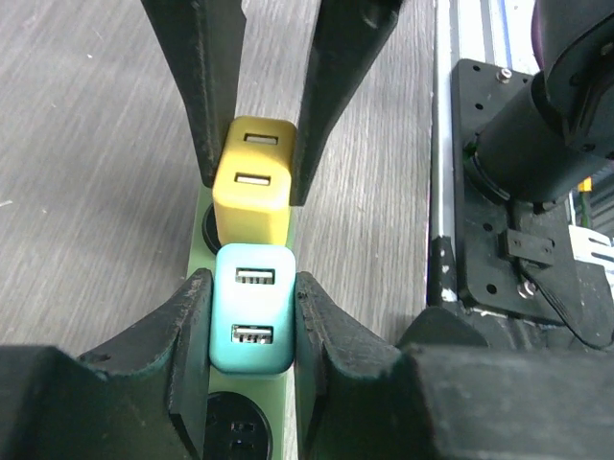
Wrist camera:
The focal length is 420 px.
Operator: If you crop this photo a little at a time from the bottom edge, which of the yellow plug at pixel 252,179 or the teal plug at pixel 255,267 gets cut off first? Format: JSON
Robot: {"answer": "the teal plug"}
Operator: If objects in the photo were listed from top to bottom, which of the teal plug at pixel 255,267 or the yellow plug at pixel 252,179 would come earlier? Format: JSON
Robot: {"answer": "the yellow plug"}
